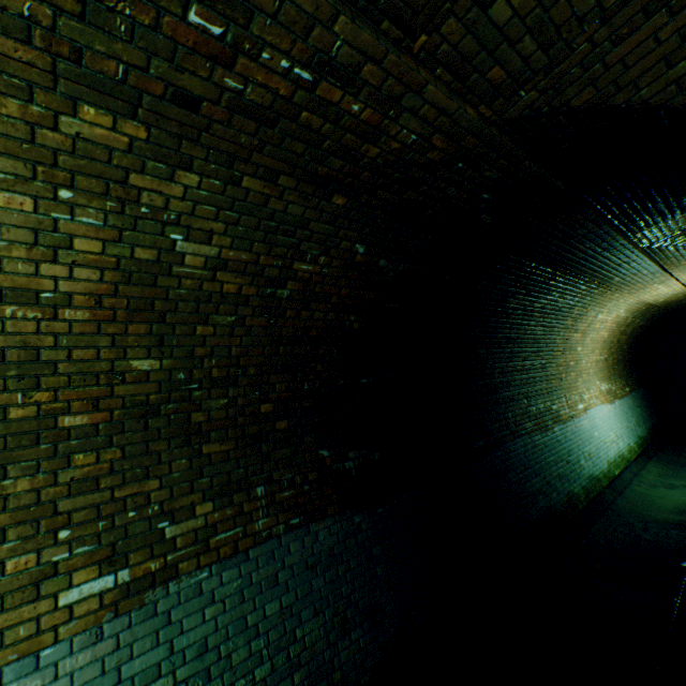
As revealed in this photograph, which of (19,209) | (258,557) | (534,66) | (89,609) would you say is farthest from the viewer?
(258,557)

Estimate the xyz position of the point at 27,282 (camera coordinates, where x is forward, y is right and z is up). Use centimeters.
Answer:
(203, -186, 36)

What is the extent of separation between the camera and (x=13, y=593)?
6.75ft

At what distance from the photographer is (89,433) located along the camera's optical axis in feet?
7.93

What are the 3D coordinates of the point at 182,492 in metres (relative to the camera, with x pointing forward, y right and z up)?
(2.75, -1.28, -1.20)

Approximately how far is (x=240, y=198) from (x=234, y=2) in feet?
3.60

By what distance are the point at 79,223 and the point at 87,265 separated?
26cm

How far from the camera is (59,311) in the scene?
218cm

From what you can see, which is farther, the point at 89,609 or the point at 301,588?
the point at 301,588

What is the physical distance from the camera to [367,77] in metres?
1.77

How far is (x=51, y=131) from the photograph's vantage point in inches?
66.3

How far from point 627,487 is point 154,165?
11.0 meters

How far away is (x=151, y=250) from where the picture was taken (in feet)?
7.56

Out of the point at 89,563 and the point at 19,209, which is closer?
the point at 19,209

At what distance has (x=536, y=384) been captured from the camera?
24.2ft

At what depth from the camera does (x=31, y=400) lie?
221 centimetres

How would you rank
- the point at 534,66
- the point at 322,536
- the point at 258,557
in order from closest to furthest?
1. the point at 534,66
2. the point at 258,557
3. the point at 322,536

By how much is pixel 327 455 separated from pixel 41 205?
3045mm

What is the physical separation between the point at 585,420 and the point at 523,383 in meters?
3.13

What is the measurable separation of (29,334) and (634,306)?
12.9 metres

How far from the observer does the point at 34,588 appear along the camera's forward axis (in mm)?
2115

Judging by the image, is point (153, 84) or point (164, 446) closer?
point (153, 84)

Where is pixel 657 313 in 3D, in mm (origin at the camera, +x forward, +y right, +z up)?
(12344, 11322, 1061)
